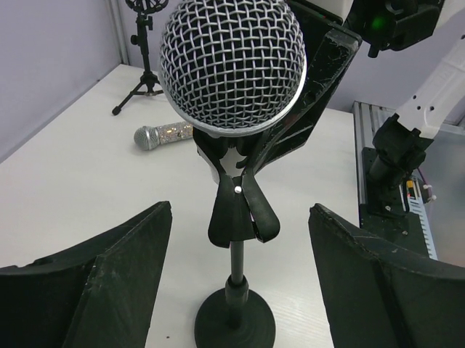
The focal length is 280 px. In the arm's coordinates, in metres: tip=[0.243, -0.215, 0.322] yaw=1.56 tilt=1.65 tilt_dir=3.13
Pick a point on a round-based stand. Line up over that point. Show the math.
Round-based stand: at (256, 333)
Spot straight below the gripper: (237, 217)
Gap right in the image ≈ 0.036 m
Gap up in the image ≈ 0.022 m (as if seen from straight overhead; perspective puts the point's pixel below the landing spot)
Image right, in the arm's axes = (cos(yaw), sin(yaw)) = (cos(1.56), sin(1.56)) = (0.011, 1.000)
Image up, in the arm's axes = (-sin(yaw), cos(yaw)) = (-1.000, 0.011)
Move = gap right × image right + gap up × image up = 0.036 × (0.011, 1.000) + 0.022 × (-1.000, 0.011) = (-0.022, 0.036) m
Goal = tip + move = (0.243, -0.215) + (-0.022, 0.036) = (0.221, -0.179) m
Distance to move = √((-0.022)² + 0.036²) = 0.042 m
Lined up to begin with (within 0.02 m)? 0.042 ≥ 0.02, so no
